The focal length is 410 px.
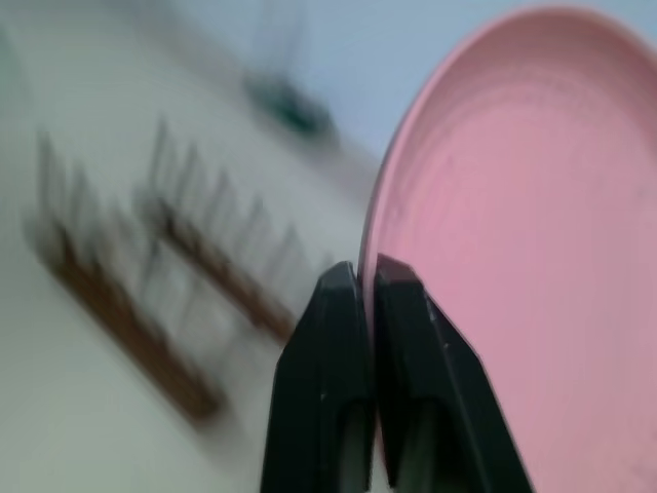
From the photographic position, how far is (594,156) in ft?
0.508

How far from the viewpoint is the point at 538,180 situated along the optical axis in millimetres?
142

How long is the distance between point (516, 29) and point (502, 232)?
6.2 cm

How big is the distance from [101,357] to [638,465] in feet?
1.007

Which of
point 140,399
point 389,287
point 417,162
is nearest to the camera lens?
point 389,287

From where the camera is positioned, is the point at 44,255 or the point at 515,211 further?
the point at 44,255

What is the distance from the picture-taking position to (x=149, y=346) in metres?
0.289

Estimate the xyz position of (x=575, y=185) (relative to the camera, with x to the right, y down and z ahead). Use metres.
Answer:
(0.094, -0.023, 0.150)

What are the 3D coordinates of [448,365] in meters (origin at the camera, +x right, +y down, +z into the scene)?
(0.020, 0.019, 0.065)

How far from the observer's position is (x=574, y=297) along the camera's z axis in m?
0.146

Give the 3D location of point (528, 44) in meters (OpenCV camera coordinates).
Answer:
(0.065, -0.064, 0.127)

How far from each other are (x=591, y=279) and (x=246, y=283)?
0.955ft

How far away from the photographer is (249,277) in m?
0.404

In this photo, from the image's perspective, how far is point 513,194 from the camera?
5.36 inches

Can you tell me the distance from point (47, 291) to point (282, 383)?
0.319m

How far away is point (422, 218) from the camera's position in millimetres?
119

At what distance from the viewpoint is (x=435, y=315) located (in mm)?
72

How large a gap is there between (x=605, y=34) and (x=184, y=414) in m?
0.302

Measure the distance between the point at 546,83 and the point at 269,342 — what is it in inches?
11.33

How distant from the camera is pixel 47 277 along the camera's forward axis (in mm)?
317

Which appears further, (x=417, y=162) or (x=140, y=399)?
(x=140, y=399)

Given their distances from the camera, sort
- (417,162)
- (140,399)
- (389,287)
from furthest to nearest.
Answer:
(140,399)
(417,162)
(389,287)

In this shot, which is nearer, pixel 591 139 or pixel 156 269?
pixel 591 139
